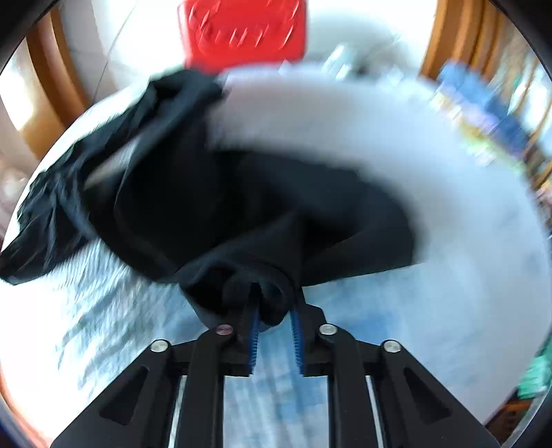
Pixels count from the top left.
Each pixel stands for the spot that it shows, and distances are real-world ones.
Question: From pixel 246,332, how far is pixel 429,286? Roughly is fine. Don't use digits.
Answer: One hundred eighty-seven millimetres

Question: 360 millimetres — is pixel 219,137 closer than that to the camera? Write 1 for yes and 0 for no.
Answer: 1

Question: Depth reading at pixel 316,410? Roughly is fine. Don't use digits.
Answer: One hundred twenty-three millimetres

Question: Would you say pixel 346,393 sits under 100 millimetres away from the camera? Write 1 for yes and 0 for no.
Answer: 1

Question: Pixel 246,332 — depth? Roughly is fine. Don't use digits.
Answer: Seventy-seven millimetres

